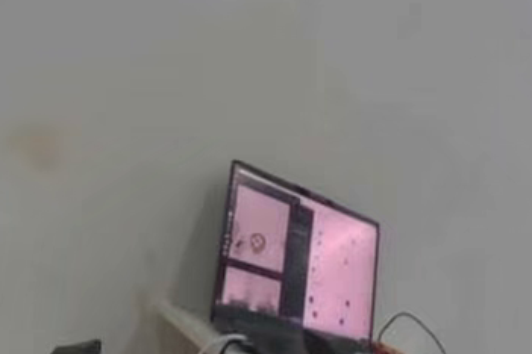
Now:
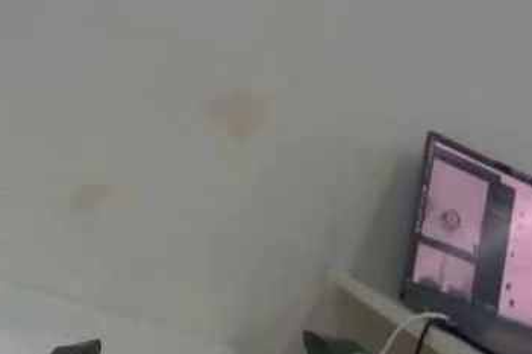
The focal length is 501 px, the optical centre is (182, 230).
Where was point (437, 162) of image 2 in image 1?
[241, 188]
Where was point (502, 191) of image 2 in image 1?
[302, 212]
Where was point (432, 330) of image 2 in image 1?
[228, 351]
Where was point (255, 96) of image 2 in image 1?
[58, 127]
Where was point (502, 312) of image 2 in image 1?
[306, 323]
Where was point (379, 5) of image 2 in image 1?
[178, 41]
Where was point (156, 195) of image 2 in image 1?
out of view
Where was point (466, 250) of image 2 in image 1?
[271, 269]
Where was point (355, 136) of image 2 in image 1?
[164, 166]
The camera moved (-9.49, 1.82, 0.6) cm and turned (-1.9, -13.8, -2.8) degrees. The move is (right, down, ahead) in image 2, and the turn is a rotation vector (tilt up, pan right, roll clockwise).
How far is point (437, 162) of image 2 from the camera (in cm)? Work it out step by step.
Same point in image 1: (241, 188)
Lens distortion: small
Without the rotation = (241, 188) rotated by (1.9, 13.8, 2.8) degrees = (372, 174)
Shift in x = 372 − 437 = -65 px
Pixels from centre = 372 − 182 = 190 px
Depth = (focal length × move right − pixels from centre × move ahead) ÷ shift = (501 × (-9.49) − 190 × 0.6) ÷ (-65) = (-4754.49 − 114) ÷ (-65) = -4868.49 ÷ (-65) = 74.9 cm
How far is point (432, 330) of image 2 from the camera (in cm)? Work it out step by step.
Same point in image 1: (228, 351)
Lens distortion: small
Without the rotation = (228, 351) rotated by (1.9, 13.8, 2.8) degrees = (348, 344)
Shift in x = 348 − 432 = -84 px
Pixels from centre = 348 − 182 = 166 px
Depth = (focal length × move right − pixels from centre × move ahead) ÷ shift = (501 × (-9.49) − 166 × 0.6) ÷ (-84) = (-4754.49 − 99.6) ÷ (-84) = -4854.09 ÷ (-84) = 57.8 cm
